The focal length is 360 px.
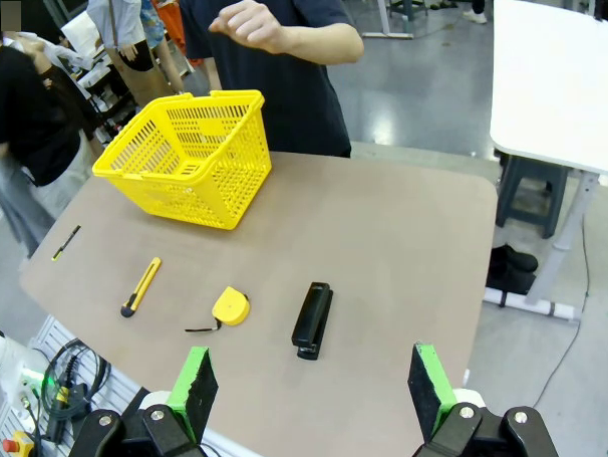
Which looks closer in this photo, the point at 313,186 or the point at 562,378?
the point at 313,186

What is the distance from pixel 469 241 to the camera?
0.582 meters

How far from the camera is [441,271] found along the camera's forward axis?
0.562m

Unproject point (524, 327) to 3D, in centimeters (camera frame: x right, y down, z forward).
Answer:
(90.8, 40.1, 127.7)

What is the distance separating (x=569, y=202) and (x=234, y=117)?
5.594 ft

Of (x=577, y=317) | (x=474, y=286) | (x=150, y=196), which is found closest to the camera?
(x=474, y=286)

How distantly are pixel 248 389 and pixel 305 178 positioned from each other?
0.446 metres

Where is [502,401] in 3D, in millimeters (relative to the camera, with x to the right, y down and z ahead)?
(754, 650, 1136)

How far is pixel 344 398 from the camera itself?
48.0cm

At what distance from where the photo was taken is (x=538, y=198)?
5.289 feet

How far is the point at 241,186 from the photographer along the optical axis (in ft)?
2.329

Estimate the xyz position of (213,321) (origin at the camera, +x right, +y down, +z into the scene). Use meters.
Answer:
(-0.160, 0.163, 0.616)

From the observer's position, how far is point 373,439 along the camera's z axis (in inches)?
17.04

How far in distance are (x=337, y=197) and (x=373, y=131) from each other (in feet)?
5.572

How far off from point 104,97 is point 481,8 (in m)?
3.770

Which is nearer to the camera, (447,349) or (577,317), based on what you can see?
(447,349)

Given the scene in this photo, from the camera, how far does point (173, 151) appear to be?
2.939 feet

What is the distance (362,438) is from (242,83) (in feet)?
2.650

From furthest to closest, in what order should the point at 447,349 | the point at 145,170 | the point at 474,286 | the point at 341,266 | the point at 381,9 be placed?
the point at 381,9
the point at 145,170
the point at 341,266
the point at 474,286
the point at 447,349

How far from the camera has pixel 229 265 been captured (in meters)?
0.684

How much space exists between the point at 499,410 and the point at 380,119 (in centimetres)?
187.8

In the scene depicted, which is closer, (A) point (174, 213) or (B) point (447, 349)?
(B) point (447, 349)

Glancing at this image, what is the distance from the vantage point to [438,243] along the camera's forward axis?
596 mm
